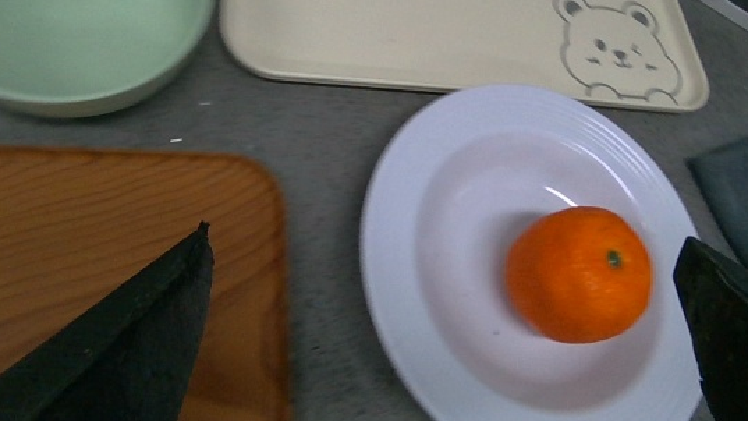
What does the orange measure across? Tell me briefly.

Something like 7.2 centimetres.

